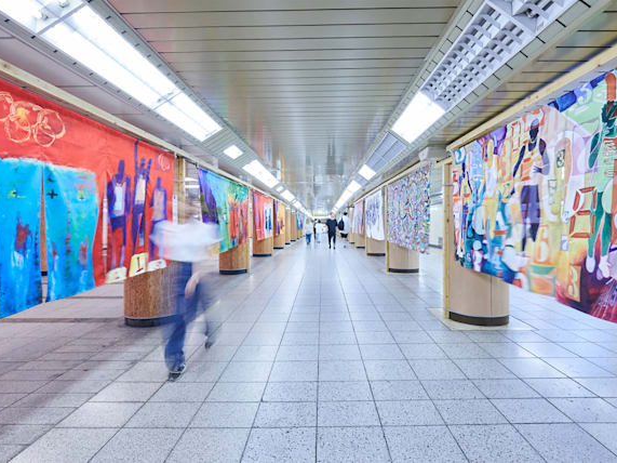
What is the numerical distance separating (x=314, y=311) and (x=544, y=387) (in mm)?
3276

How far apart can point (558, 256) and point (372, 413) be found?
183 centimetres

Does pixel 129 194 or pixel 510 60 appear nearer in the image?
pixel 510 60

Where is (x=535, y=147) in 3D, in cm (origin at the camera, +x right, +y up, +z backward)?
(187, 69, -255)

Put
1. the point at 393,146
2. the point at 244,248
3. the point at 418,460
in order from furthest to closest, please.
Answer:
the point at 244,248 → the point at 393,146 → the point at 418,460

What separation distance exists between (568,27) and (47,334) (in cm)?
641

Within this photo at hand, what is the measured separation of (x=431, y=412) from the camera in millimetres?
2440

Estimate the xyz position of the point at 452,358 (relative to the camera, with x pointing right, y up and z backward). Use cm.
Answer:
(156, -137, -340)

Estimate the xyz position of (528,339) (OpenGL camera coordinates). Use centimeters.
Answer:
(277, -135, -391)

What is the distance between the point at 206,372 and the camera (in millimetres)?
3181

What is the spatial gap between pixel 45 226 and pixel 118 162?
1020mm

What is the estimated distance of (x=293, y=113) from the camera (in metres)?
4.67

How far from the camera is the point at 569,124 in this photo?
213 cm

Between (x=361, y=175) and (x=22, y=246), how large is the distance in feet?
28.0

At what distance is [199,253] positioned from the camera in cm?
342

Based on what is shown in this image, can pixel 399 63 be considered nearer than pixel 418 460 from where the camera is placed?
No

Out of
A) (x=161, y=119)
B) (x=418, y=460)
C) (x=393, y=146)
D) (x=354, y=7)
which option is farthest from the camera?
(x=393, y=146)

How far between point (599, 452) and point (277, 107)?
460 cm

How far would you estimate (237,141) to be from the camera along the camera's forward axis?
5.78 metres

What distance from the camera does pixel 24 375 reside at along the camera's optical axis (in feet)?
10.5

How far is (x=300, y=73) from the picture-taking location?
3.45m

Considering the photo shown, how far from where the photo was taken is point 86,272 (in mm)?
2843
